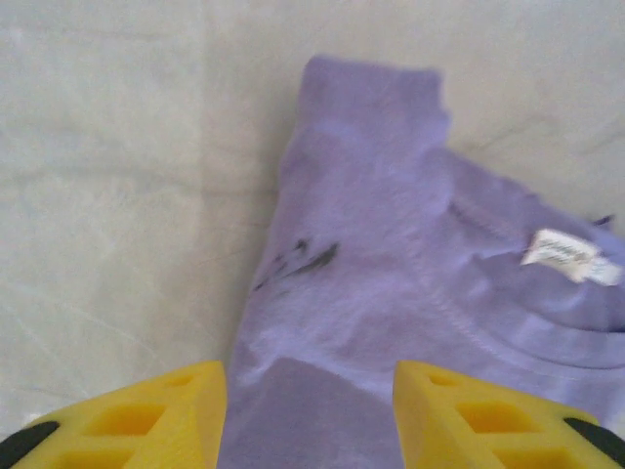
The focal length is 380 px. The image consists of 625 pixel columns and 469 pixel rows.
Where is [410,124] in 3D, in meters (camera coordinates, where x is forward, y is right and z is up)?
(0.123, 0.033, 0.036)

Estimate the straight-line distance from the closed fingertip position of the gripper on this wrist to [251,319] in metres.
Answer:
0.042

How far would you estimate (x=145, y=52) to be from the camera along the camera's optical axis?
130 mm

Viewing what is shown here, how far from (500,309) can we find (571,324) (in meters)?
0.042

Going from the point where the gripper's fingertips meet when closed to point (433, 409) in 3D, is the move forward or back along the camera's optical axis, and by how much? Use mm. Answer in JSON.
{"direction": "back", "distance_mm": 26}

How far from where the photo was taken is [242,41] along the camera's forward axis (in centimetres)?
14.0

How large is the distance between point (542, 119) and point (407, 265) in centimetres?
12.1

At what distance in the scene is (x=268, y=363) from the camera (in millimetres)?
135

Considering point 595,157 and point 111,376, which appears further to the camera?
point 595,157

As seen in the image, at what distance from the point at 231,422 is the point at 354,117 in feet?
0.374

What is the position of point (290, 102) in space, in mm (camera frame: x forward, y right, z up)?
(148, -6, 52)

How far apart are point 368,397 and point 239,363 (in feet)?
0.162

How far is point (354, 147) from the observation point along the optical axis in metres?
0.121

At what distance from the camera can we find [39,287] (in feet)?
0.416

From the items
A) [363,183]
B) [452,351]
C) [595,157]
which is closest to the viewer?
[363,183]

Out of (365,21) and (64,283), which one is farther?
(365,21)

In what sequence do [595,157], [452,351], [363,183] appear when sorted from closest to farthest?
[363,183] < [452,351] < [595,157]

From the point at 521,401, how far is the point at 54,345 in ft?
0.458

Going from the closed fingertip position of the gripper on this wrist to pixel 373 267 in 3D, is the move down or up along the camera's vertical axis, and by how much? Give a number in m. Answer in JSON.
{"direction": "up", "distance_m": 0.025}

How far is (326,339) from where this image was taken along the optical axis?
0.440 ft

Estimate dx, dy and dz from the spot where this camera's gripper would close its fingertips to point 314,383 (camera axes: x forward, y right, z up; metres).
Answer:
(0.047, 0.002, -0.019)

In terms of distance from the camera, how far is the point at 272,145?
5.80 inches

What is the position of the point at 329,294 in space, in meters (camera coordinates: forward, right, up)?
(0.128, 0.008, -0.020)

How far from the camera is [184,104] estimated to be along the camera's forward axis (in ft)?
0.444

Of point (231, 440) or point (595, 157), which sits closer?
point (231, 440)

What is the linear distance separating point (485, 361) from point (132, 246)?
0.141m

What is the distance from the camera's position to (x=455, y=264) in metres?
0.141
